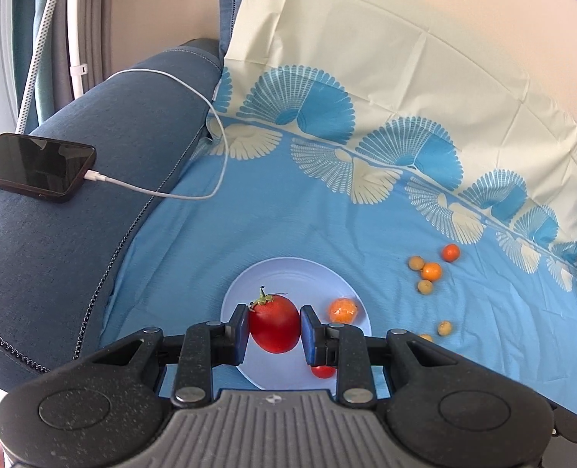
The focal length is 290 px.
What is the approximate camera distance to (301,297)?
0.37 m

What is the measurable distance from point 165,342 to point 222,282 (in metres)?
0.27

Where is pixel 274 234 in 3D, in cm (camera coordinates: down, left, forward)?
(0.1, 2.1, 43.1)

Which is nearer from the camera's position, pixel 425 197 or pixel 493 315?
pixel 493 315

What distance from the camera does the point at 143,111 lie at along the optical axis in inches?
13.15

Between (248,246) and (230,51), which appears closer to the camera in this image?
(248,246)

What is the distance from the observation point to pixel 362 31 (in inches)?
18.05

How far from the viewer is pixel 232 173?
500 mm

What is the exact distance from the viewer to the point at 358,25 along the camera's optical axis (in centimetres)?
45.0

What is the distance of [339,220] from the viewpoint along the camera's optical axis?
48.7 cm

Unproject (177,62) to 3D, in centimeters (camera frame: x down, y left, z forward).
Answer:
(-33.4, 21.0, 44.9)

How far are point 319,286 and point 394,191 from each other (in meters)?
0.33

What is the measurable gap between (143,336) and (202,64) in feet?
1.88

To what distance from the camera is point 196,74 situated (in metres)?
0.46

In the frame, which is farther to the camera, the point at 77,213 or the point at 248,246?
the point at 248,246

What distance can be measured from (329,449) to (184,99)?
1.593 ft

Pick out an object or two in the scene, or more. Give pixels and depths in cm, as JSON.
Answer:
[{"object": "blue patterned sheet", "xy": [284, 217], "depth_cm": 46.0}, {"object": "plate", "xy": [284, 268], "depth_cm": 38.3}, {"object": "red tomato", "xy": [275, 324], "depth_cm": 13.2}, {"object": "orange fruit", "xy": [344, 310], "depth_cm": 34.6}]

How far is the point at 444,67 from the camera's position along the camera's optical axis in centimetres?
47.6
